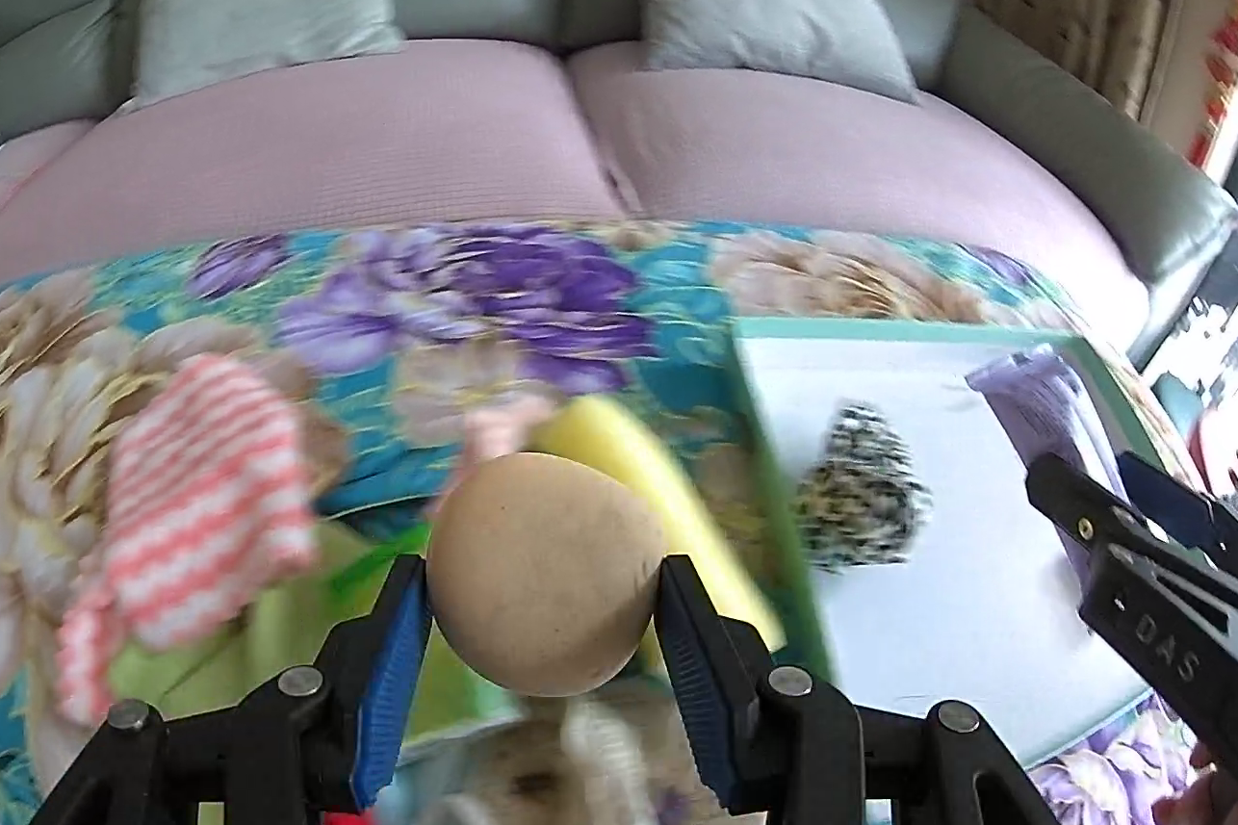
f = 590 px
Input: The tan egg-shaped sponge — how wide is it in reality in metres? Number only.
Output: 0.045
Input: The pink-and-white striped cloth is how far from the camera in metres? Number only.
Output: 0.185
